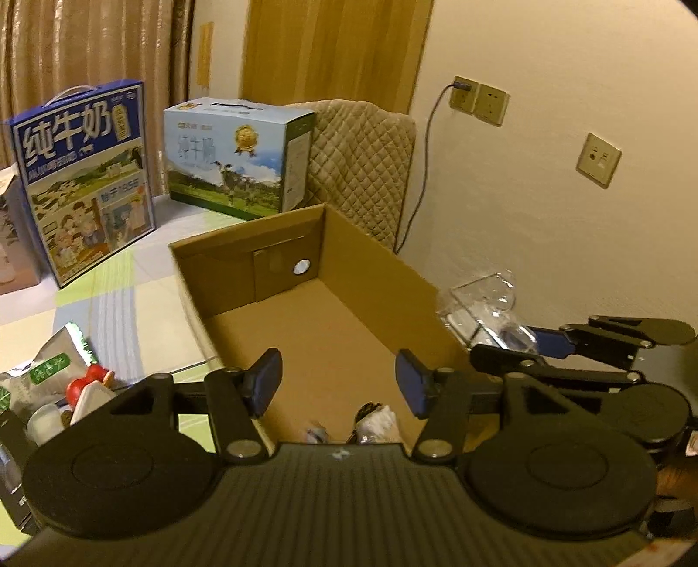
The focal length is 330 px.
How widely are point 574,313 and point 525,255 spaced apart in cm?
18.8

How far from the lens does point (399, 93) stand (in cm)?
81.1

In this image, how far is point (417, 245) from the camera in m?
1.005

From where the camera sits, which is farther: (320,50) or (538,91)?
(320,50)

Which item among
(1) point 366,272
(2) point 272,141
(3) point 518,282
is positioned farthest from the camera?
(3) point 518,282

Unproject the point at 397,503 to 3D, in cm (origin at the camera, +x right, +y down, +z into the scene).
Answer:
(1.0, 3.9, 4.5)

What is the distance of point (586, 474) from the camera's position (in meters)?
0.041

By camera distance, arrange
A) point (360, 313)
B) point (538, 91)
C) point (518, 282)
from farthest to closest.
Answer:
1. point (518, 282)
2. point (538, 91)
3. point (360, 313)

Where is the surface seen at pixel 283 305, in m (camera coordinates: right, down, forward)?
(-0.080, 0.040, 0.452)

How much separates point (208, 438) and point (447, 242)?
0.802 meters

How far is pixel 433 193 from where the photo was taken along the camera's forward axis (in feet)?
2.936

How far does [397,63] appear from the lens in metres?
0.741

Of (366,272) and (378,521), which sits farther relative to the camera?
(366,272)

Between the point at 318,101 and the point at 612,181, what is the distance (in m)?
0.671

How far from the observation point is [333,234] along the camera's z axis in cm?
43.4

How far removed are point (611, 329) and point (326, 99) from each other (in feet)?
2.489

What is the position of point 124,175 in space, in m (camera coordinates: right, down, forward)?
(-0.347, -0.162, 0.423)

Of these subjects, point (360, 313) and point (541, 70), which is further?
point (541, 70)

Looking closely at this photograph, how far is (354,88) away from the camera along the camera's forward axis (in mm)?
733

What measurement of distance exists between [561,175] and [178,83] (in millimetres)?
1411

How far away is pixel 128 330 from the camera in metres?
0.366

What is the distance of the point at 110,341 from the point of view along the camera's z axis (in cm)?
34.7

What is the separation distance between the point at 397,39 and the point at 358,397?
33.22 inches
